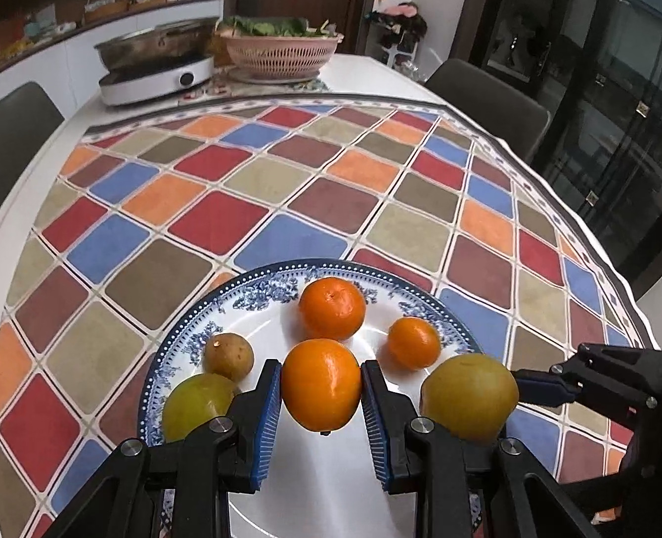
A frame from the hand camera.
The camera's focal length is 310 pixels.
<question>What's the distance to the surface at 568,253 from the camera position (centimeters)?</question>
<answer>Around 30.9 centimeters</answer>
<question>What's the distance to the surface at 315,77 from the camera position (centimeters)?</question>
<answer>Around 55.6 centimeters</answer>
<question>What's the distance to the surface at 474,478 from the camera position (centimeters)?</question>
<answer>Around 6.0 centimeters</answer>
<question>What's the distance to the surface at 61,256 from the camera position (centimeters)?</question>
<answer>Around 19.9 centimeters</answer>
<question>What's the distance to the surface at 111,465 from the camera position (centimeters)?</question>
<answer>Around 4.9 centimeters</answer>
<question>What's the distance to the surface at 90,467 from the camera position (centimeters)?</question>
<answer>Around 10.8 centimeters</answer>
